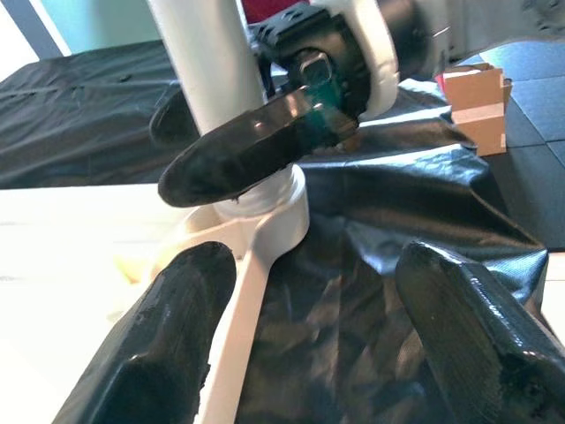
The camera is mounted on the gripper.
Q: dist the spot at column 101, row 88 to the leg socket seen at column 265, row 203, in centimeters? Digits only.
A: 34.7
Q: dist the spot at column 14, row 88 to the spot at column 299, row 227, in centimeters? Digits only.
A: 54.4
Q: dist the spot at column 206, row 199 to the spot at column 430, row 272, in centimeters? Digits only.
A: 9.6
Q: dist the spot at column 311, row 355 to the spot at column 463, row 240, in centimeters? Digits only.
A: 9.5
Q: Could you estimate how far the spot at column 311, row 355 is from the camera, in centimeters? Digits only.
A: 15.4
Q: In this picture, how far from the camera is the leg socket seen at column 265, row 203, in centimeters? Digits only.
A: 17.7
